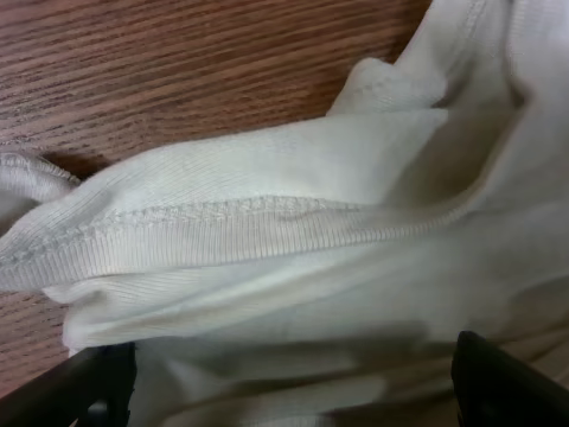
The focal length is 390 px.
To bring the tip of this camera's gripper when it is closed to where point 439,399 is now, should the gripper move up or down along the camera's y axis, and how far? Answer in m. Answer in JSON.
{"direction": "down", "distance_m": 0.022}

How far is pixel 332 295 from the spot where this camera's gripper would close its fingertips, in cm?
1.8

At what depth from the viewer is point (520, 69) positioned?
0.102 metres

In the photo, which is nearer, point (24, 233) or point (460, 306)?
point (24, 233)

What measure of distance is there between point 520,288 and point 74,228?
12.2 cm

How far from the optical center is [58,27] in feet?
0.313

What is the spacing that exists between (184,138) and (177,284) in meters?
0.037

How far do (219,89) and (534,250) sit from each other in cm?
10.1

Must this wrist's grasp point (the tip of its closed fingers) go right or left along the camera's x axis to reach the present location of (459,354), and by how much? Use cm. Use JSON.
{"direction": "right", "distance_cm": 4.0}

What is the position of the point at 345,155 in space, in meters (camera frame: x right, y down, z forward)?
(0.015, -0.014, 0.095)

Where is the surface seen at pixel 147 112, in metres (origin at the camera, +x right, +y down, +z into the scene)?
(-0.035, -0.026, 0.100)

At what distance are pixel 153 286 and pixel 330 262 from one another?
4.4cm

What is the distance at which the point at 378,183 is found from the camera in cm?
10.0

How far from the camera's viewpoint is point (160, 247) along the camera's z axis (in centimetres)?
9.1

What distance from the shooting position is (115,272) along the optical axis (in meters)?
0.091

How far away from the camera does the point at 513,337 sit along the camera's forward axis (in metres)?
0.115

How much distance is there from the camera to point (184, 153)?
0.091m

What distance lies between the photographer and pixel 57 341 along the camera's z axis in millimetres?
104

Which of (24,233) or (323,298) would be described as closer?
(24,233)

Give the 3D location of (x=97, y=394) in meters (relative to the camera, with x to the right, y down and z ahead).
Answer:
(-0.038, 0.037, 0.080)

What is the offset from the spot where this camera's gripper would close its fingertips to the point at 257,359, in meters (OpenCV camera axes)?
(-0.010, 0.007, 0.011)

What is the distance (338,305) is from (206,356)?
0.038 metres

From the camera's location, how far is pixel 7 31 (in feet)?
0.310
